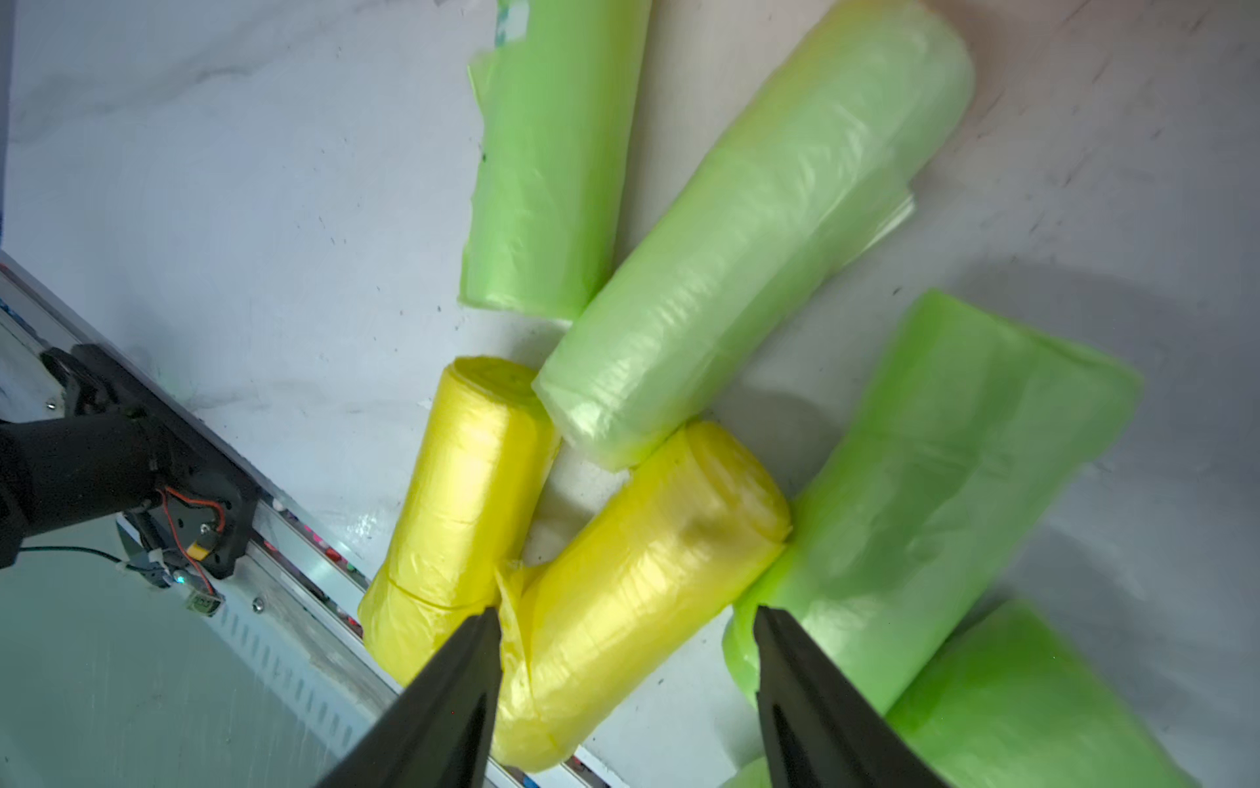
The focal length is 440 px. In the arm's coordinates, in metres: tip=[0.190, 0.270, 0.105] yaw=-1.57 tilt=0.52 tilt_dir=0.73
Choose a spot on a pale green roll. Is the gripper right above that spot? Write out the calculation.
Pale green roll: at (749, 224)
Going straight down, the gripper lands at: (675, 552)
Error right in the picture ≈ 0.019 m
Error up in the picture ≈ 0.089 m
Picture right, in the arm's axes = (cos(yaw), sin(yaw)) = (cos(-1.57), sin(-1.57)) = (0.001, -1.000)
Picture up, in the arm's axes = (-sin(yaw), cos(yaw)) = (1.000, 0.001)
Move = error right × picture right + error up × picture up = 0.019 × (0.001, -1.000) + 0.089 × (1.000, 0.001) = (0.089, -0.019) m
Goal = tip + move = (0.190, 0.270) + (0.089, -0.019) = (0.279, 0.251) m
Distance to move = √(0.089² + (-0.019)²) = 0.091 m
Lined up (within 0.02 m)? 0.091 ≥ 0.02, so no
